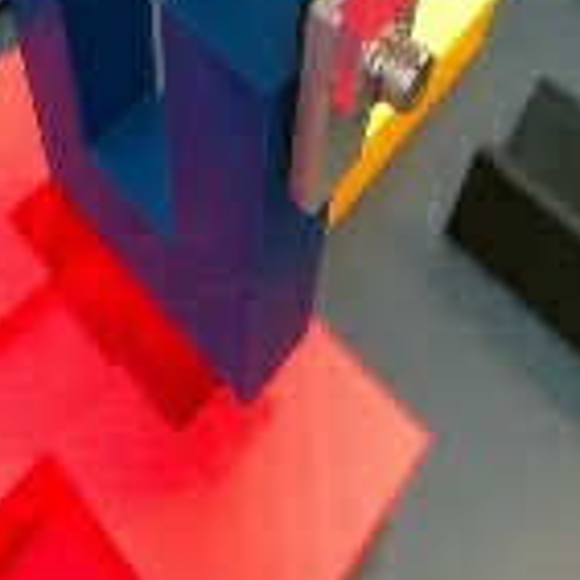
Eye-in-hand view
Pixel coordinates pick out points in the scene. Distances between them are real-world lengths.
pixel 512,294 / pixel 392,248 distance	62 mm
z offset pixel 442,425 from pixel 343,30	191 mm
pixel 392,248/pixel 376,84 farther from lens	Pixel 392,248
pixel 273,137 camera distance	132 mm
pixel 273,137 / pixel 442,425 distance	199 mm
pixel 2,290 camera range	237 mm
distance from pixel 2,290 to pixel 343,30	176 mm
